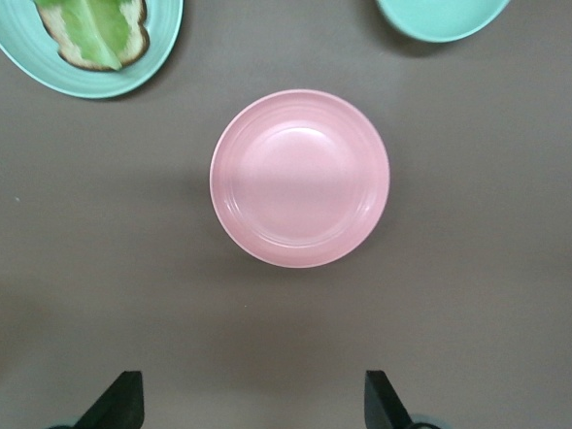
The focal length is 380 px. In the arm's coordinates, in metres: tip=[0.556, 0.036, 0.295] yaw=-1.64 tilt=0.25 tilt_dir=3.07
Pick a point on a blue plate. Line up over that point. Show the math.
Blue plate: pixel (14, 23)
Going straight down, the gripper lands at: (269, 207)
Offset right in the image ~ -0.248 m
Offset up in the image ~ 0.193 m
Image right, in the arm's axes = (cos(yaw), sin(yaw)) = (cos(-1.64), sin(-1.64)) = (-0.069, -0.998)
Image up, in the arm's axes = (-sin(yaw), cos(yaw)) = (0.998, -0.069)
Move = offset right * image right + offset up * image up = -0.248 * (-0.069, -0.998) + 0.193 * (0.998, -0.069) = (0.210, 0.234) m
Goal = tip + move = (0.556, 0.036) + (0.210, 0.234) = (0.766, 0.270) m
Length of the move = sqrt(0.210**2 + 0.234**2) = 0.314 m
Lined up to begin with (within 0.02 m)? 0.314 >= 0.02, so no
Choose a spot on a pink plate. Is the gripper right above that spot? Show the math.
Pink plate: pixel (300, 172)
Going straight down, the gripper lands at: (269, 207)
Offset right in the image ~ 0.036 m
Offset up in the image ~ 0.041 m
Image right, in the arm's axes = (cos(yaw), sin(yaw)) = (cos(-1.64), sin(-1.64)) = (-0.069, -0.998)
Image up, in the arm's axes = (-sin(yaw), cos(yaw)) = (0.998, -0.069)
Move = offset right * image right + offset up * image up = 0.036 * (-0.069, -0.998) + 0.041 * (0.998, -0.069) = (0.038, -0.039) m
Goal = tip + move = (0.556, 0.036) + (0.038, -0.039) = (0.594, -0.003) m
Length of the move = sqrt(0.038**2 + (-0.039)**2) = 0.054 m
Lined up (within 0.02 m)? 0.054 >= 0.02, so no
